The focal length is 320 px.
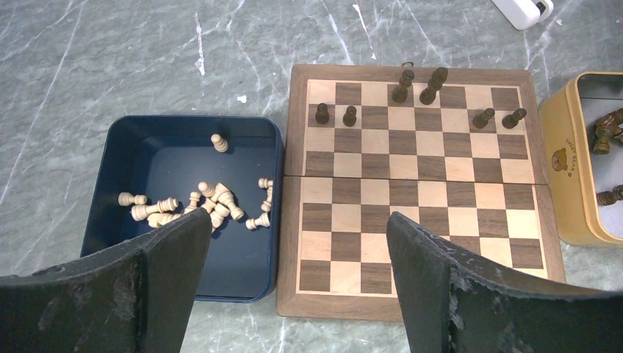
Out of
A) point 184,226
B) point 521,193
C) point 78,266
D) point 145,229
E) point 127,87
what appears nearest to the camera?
point 78,266

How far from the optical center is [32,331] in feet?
0.184

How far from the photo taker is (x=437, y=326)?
90 mm

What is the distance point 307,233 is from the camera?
1.089 feet

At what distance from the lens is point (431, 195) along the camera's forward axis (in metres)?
0.339

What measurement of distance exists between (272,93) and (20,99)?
334 millimetres

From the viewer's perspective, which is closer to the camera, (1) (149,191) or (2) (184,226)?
(2) (184,226)

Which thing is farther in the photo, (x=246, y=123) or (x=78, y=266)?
(x=246, y=123)

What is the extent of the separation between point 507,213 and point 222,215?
1.004 feet

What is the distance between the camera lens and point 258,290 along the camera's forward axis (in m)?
0.341

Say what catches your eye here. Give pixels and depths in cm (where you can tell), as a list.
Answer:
- dark blue tray (125, 140): 35.8 cm
- board (411, 214)

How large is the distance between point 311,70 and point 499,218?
268mm

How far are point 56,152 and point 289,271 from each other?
0.330 meters

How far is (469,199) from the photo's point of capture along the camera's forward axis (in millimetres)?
337

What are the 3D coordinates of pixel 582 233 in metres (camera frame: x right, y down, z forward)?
(0.277, 0.056, 0.320)

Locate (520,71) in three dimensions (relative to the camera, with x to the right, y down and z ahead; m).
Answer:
(0.253, -0.129, 0.379)

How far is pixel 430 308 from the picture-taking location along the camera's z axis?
95 mm

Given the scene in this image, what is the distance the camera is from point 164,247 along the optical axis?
0.335 ft
